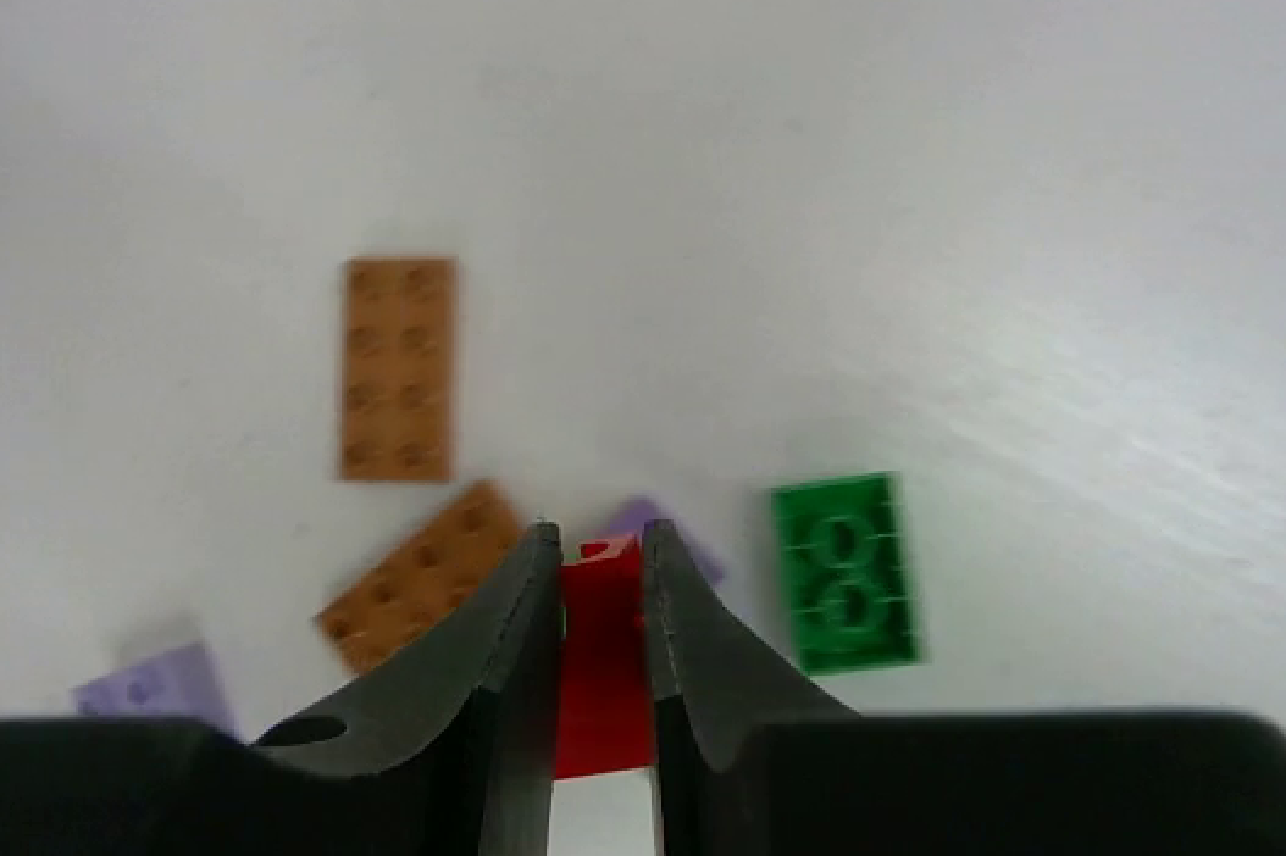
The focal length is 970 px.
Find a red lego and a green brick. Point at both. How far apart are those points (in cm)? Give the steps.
Red lego: at (603, 693), depth ≈ 14.8 cm
Green brick: at (838, 527), depth ≈ 24.1 cm
Offset across the image ≈ 5.7 cm
Depth offset = 24.1 - 14.8 = 9.3 cm
Total distance = sqrt(offset across the image^2 + depth offset^2) = sqrt(5.7^2 + 9.3^2) = 10.9 cm
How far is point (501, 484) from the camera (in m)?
0.273
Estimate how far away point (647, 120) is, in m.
0.272
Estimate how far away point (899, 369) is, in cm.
26.0
